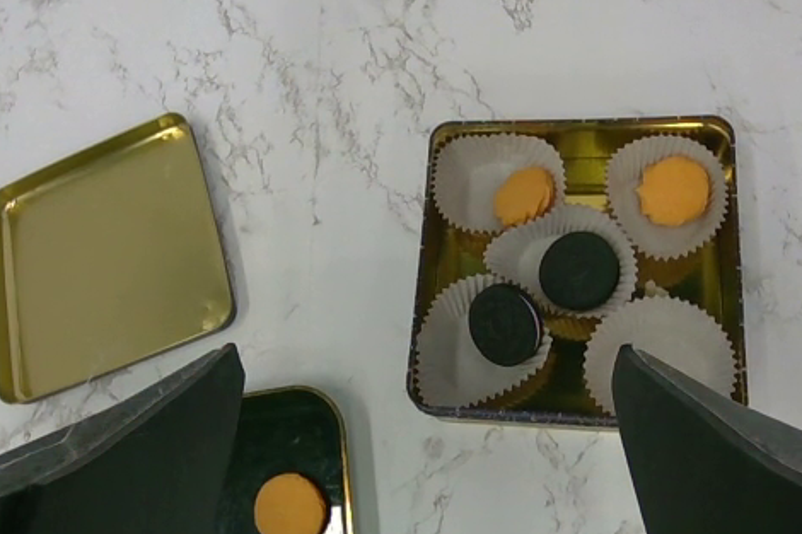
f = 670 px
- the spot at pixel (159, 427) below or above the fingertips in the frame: below
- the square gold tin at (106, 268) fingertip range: 402 millimeters
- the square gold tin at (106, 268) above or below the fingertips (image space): above
